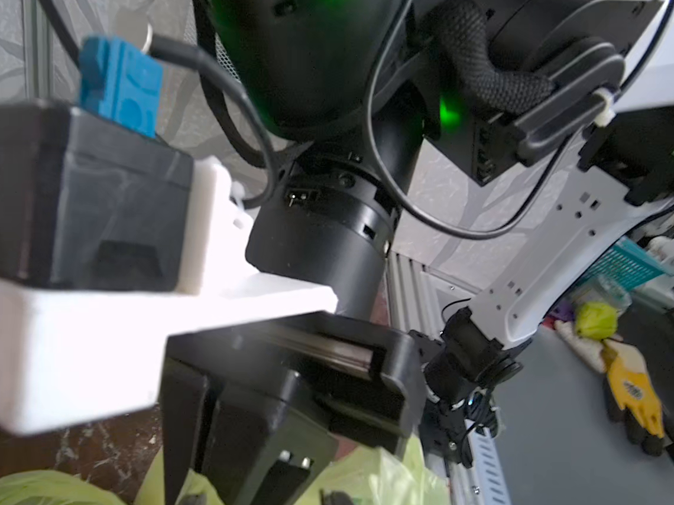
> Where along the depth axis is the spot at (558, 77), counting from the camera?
16.8 centimeters
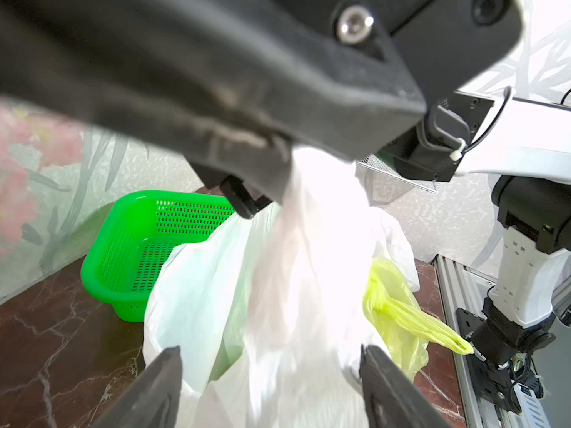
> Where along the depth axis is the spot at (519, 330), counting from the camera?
45.6 centimeters
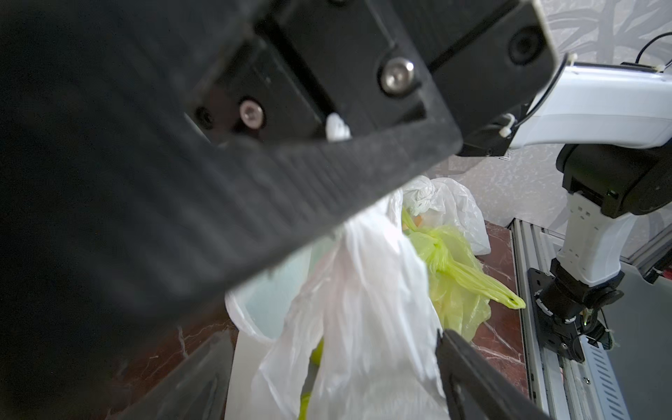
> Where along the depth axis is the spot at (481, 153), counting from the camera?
17.9 centimeters
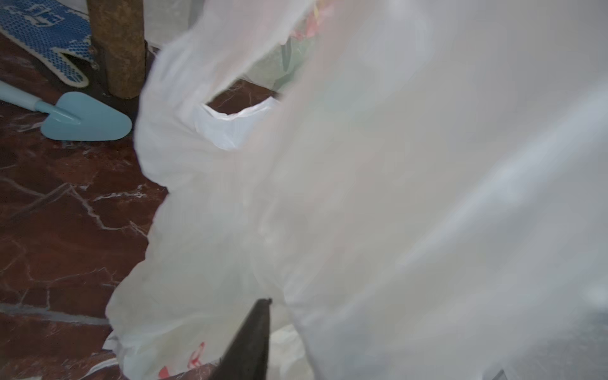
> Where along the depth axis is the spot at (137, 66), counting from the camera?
30.5 centimeters
